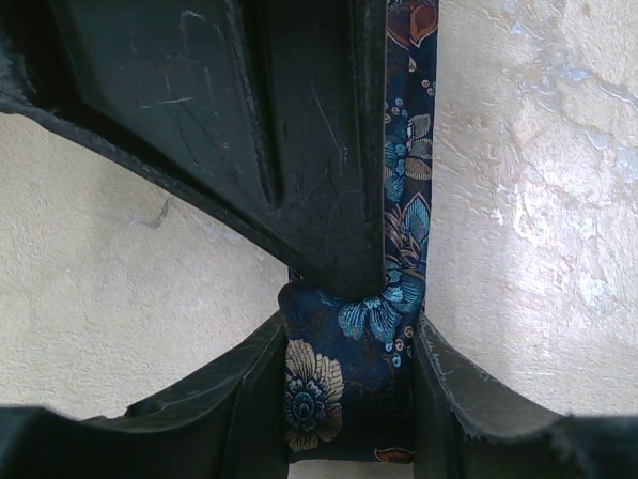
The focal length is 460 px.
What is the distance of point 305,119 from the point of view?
0.297 feet

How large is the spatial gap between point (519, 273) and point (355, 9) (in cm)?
11.2

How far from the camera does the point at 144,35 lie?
8.6 centimetres

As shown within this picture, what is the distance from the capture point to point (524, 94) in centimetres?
16.1

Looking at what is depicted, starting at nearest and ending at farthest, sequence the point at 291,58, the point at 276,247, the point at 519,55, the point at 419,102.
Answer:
the point at 291,58
the point at 276,247
the point at 419,102
the point at 519,55

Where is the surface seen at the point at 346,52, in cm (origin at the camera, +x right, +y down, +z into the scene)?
(0.5, -3.2, 8.0)

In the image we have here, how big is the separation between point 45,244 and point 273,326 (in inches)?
3.98

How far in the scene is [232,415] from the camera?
0.08 metres

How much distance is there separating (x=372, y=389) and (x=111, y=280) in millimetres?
103

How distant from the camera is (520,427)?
0.06 metres

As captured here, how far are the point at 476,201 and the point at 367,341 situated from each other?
0.225ft

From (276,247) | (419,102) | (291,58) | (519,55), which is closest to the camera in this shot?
(291,58)

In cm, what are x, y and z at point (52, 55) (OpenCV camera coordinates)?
(-4.7, -3.3, 8.9)

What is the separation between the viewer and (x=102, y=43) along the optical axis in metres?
0.09

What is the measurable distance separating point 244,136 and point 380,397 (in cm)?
7.4

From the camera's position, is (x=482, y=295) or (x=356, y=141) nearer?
(x=356, y=141)

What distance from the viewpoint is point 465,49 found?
0.547ft

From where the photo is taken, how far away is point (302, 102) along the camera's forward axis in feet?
0.29

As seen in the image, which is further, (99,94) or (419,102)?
(419,102)

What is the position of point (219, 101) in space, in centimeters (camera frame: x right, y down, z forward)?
(-1.8, -2.6, 9.0)

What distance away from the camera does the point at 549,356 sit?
0.15 meters

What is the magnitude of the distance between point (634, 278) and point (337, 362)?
108mm

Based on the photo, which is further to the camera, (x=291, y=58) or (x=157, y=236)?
(x=157, y=236)
